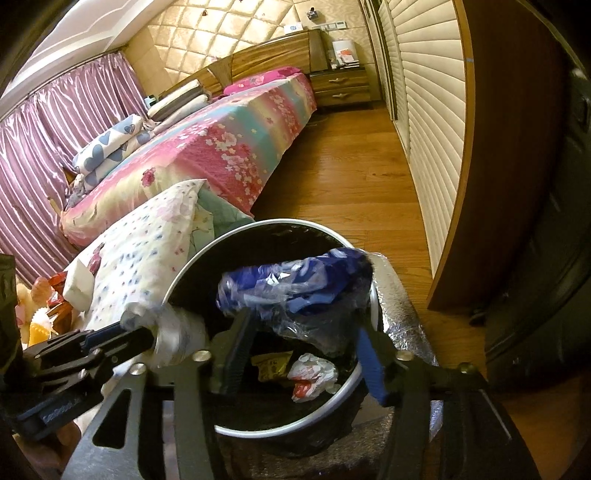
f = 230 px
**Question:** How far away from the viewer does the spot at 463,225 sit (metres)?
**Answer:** Estimated at 0.333 metres.

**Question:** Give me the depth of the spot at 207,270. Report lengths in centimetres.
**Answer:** Looks like 23.7 centimetres.

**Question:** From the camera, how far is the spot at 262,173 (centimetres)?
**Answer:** Depth: 93.0 centimetres.

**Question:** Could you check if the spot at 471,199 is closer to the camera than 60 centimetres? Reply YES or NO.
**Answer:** YES

